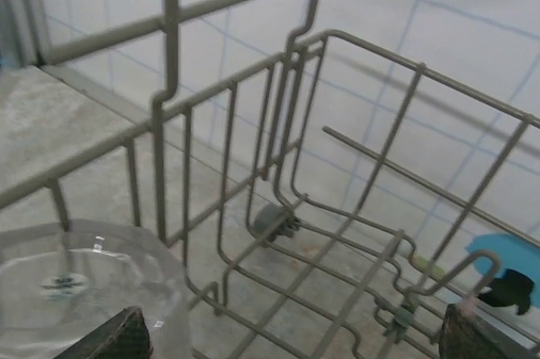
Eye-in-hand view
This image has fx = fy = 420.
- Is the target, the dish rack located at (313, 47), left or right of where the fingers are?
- right
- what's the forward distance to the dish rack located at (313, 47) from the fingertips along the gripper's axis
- 25.9cm
